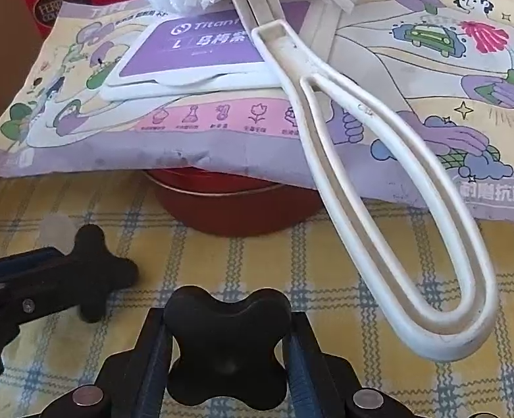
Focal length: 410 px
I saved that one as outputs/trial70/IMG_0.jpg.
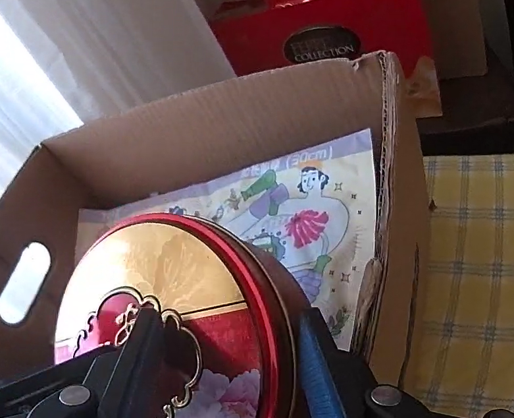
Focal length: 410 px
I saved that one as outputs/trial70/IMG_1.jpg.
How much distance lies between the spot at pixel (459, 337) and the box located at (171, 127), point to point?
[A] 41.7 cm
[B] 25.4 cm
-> [B] 25.4 cm
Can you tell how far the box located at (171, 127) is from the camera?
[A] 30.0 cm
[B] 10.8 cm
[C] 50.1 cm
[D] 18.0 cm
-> [A] 30.0 cm
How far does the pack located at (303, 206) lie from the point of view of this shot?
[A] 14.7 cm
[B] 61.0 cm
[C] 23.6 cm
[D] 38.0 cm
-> [C] 23.6 cm
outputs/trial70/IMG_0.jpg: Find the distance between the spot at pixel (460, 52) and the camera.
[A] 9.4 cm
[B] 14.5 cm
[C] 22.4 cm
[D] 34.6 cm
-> [B] 14.5 cm
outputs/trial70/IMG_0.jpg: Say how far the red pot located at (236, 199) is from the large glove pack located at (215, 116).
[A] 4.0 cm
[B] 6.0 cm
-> [A] 4.0 cm
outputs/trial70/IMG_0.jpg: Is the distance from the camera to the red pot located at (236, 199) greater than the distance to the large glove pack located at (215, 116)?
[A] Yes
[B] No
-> [A] Yes
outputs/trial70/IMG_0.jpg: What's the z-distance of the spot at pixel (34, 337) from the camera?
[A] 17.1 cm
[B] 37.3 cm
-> [A] 17.1 cm
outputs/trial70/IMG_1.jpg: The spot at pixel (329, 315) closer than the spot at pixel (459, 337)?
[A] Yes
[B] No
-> [A] Yes
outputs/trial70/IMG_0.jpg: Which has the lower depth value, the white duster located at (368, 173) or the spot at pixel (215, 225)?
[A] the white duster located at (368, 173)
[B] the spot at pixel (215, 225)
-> [A] the white duster located at (368, 173)
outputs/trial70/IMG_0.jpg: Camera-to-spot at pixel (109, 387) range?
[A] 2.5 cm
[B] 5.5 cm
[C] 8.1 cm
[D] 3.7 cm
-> [C] 8.1 cm
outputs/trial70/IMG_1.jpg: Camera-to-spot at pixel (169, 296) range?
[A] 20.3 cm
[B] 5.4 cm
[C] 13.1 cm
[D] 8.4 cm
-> [C] 13.1 cm
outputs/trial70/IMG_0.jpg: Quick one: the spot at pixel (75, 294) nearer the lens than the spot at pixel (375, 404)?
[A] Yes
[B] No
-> [B] No
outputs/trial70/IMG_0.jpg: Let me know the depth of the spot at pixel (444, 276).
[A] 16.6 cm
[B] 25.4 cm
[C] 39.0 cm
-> [A] 16.6 cm
